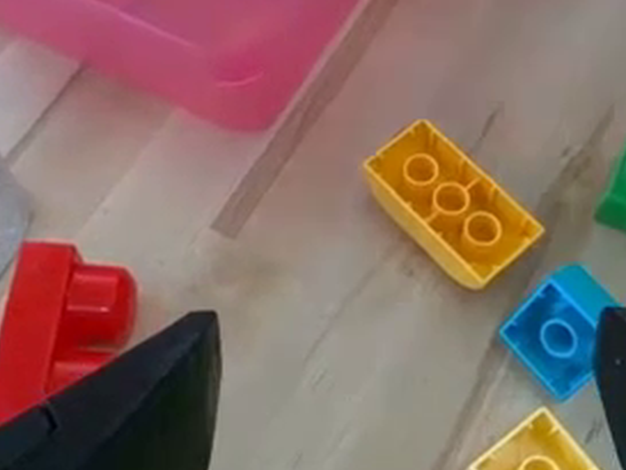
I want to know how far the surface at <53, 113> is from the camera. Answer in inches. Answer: Looks like 12.7 inches.
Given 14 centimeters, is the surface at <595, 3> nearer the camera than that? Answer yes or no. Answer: No.
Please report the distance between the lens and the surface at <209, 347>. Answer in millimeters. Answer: I'd say 100 millimeters.
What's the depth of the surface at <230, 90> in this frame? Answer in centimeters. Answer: Estimated at 27.2 centimeters.
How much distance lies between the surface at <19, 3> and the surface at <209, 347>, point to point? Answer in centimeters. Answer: approx 25.5 centimeters
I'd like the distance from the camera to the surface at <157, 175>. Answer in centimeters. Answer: About 30.7 centimeters from the camera.
